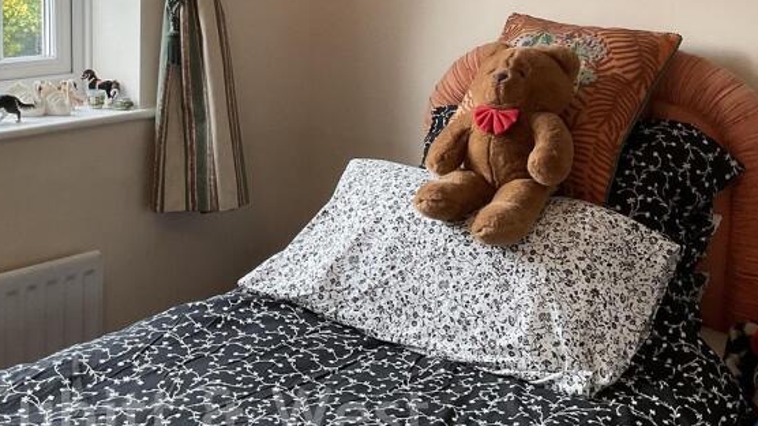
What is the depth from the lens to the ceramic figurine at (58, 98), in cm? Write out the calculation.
Edges: (32, 100), (84, 100)
Physical size across the line of sight ≈ 12.1 cm
Apparent size = 84 - 32 = 52 px
Focal length ≈ 1170 px
Distance = focal length · physical size / apparent size = 1170 · 12.1 / 52 = 272.2 cm
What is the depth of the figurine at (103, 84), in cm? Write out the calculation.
Edges: (80, 75), (119, 93)
Physical size across the line of sight ≈ 10.6 cm
Apparent size = √((119 - 80)² + (93 - 75)²) = 43 px
Distance = focal length · physical size / apparent size = 1170 · 10.6 / 43 = 288.4 cm
